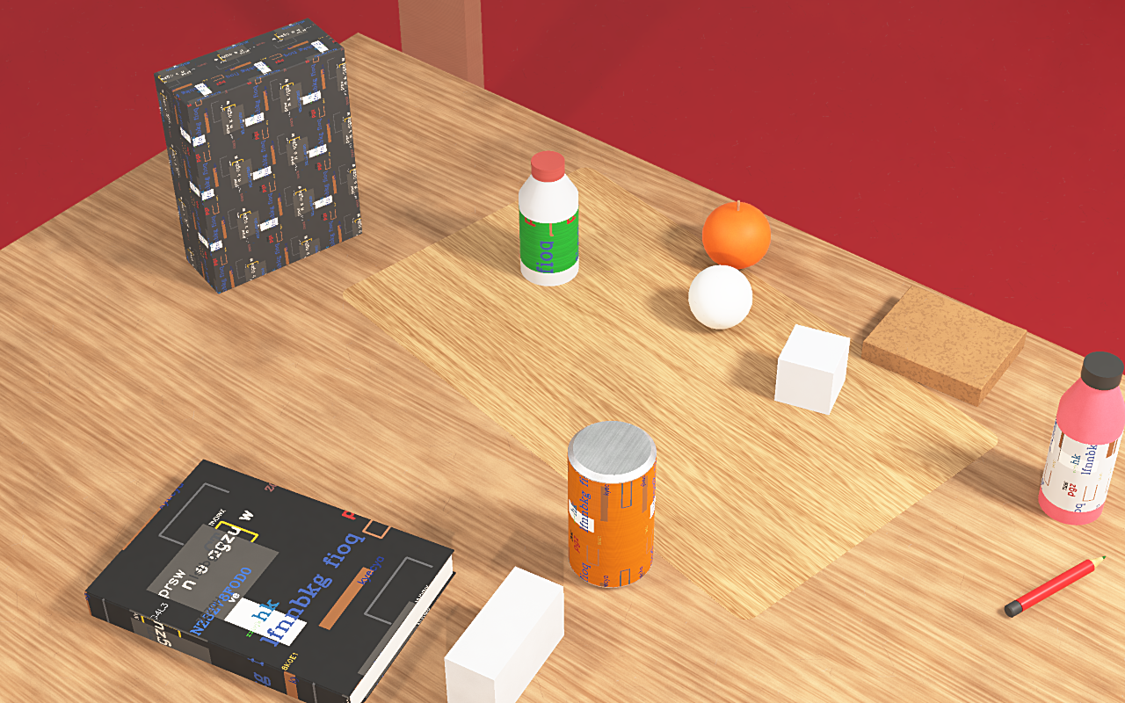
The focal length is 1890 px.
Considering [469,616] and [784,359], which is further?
[784,359]

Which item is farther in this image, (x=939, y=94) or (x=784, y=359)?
(x=939, y=94)

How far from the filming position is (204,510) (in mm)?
1482

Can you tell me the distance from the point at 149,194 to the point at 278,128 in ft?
0.790

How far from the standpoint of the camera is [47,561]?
4.853 feet

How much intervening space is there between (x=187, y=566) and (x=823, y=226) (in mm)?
2071

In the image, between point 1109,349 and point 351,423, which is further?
point 1109,349

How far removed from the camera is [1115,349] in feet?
10.092

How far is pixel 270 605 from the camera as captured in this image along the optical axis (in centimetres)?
140.8

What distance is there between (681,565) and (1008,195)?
82.68 inches

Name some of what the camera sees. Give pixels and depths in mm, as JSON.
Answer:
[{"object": "bottle", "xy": [1085, 443], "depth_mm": 1442}, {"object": "box", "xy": [261, 153], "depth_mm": 1666}]

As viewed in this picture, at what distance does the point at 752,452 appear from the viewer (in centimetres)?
156.4

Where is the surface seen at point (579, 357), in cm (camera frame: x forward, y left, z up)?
(165.6, -1.5, -0.5)

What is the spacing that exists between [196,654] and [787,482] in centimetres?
49.0

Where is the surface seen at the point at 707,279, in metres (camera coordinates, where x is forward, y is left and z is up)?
(1.651, -0.127, 0.063)

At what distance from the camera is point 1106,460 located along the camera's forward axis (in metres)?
1.455

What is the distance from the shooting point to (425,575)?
4.689 feet

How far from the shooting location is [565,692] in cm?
137.7
